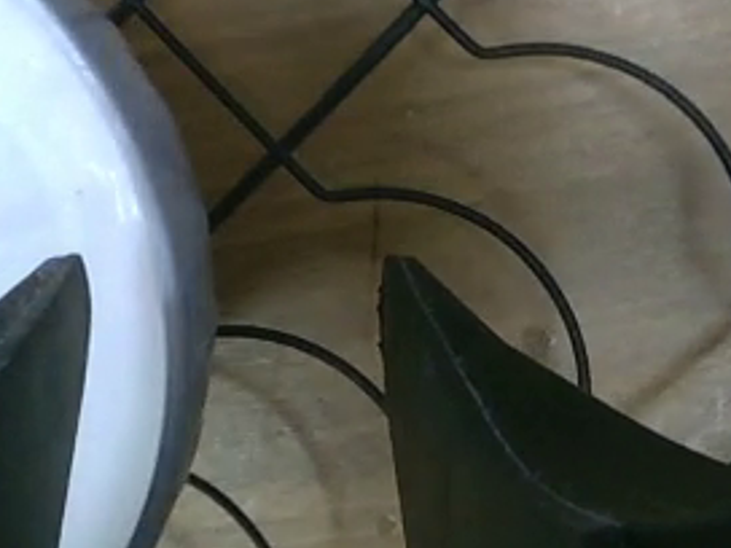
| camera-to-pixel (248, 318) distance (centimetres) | 21.1 |
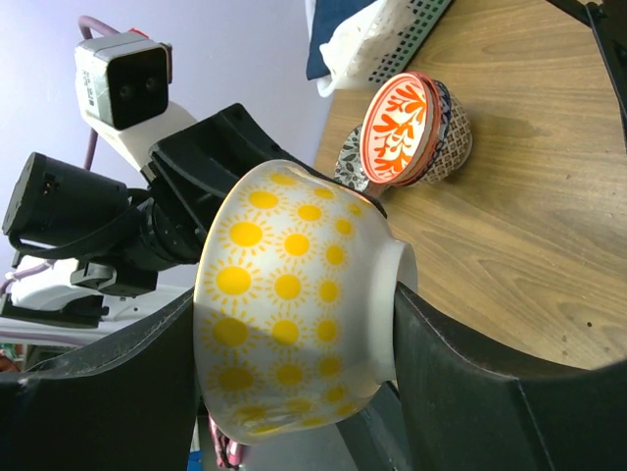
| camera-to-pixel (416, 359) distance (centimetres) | 9.8 |
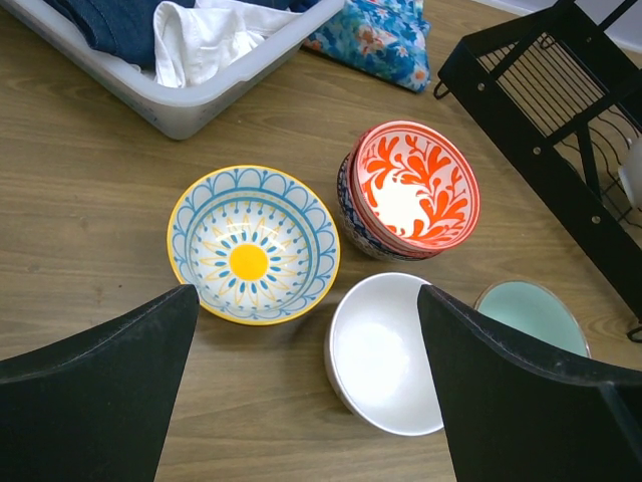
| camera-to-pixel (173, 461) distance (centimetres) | 27.0 |
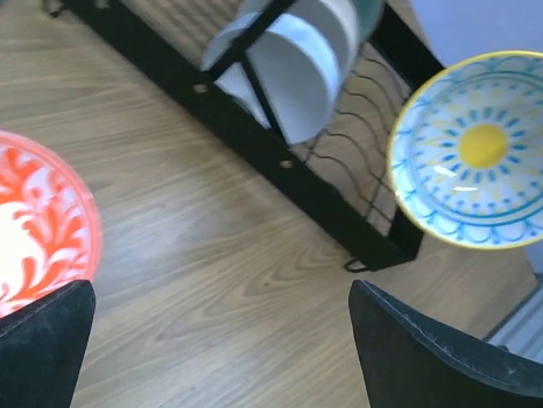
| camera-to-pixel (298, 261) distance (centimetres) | 44.9 |
